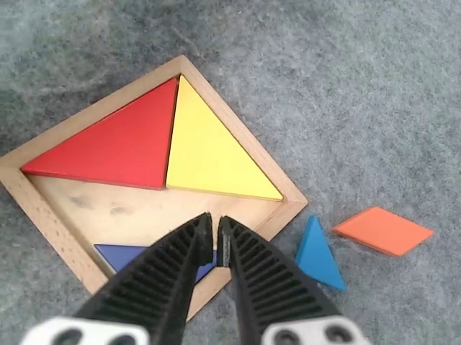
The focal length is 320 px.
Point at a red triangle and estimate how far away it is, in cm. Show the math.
Pixel: (122, 150)
Opposite edges: (98, 122), (134, 185)
Apparent size = sqrt((134 - 98)^2 + (185 - 122)^2) = 73 px
Actual size: about 4.0 cm
Distance = focal length * actual size / apparent size = 320 * 4.0 / 73 = 17.5 cm
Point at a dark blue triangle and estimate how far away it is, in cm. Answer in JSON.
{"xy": [117, 255], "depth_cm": 16.1}
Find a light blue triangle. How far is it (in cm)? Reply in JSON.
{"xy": [314, 259], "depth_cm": 18.9}
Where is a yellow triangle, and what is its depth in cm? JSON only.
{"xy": [209, 161], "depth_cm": 18.6}
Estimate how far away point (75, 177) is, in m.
0.165
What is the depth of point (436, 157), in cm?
24.8
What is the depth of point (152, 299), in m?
0.086
